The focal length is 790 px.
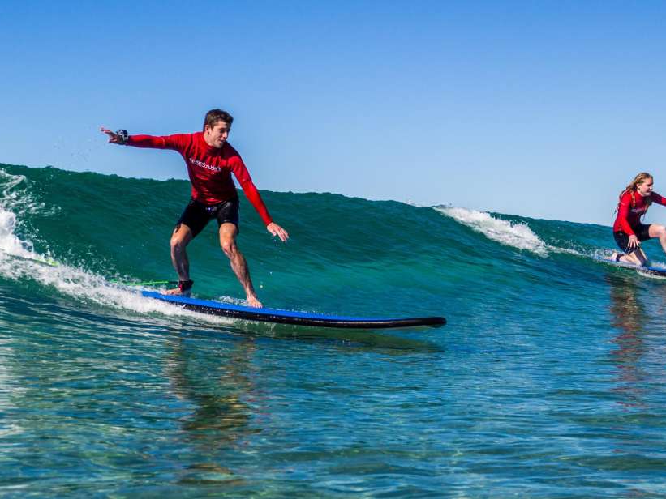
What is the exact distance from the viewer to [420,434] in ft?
13.4

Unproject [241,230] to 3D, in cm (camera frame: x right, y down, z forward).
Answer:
(-190, -39, 1639)

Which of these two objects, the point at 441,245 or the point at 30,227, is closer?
the point at 30,227

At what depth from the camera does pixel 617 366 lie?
21.7ft

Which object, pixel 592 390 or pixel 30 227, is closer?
pixel 592 390

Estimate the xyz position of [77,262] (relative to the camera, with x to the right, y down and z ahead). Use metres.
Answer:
(-3.85, 0.20, 11.88)

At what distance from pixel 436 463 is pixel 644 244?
80.0ft

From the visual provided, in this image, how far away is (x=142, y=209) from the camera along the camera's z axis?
16.2 metres

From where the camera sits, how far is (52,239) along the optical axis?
41.4 ft

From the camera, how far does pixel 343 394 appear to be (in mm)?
5157

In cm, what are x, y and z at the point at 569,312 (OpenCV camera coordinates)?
(345, 92, 1160)

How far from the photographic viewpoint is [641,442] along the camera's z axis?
394 centimetres

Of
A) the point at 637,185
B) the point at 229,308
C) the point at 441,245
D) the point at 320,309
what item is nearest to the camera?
the point at 229,308

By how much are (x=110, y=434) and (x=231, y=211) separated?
4.76 metres

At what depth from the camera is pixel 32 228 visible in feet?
41.8

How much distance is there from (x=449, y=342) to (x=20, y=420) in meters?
5.01

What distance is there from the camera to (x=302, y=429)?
4.10 m

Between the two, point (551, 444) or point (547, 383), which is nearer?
point (551, 444)

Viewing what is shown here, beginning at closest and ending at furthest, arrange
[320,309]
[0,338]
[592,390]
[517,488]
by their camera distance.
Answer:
[517,488], [592,390], [0,338], [320,309]

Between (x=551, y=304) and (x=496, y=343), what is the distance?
4617mm

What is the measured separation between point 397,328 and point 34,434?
470 centimetres

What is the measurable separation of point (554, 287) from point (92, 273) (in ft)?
26.6

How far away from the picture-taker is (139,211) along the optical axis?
15976 millimetres
